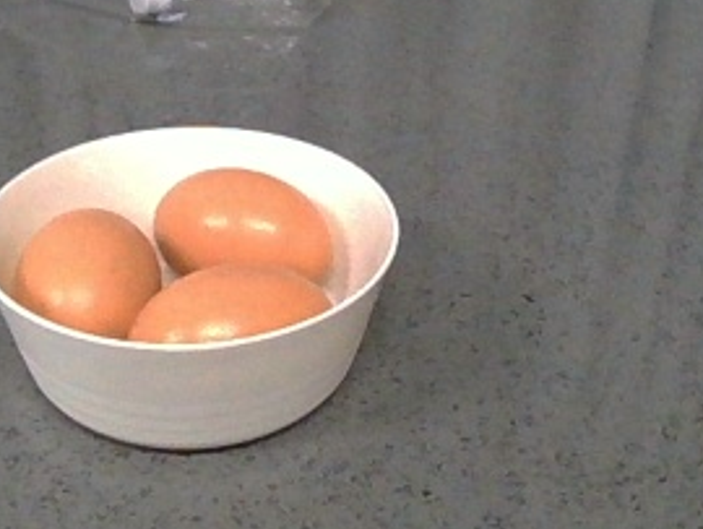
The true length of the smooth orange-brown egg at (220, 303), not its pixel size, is 4.8 centimeters.
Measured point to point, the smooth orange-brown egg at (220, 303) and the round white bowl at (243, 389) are 2.3 centimeters apart.
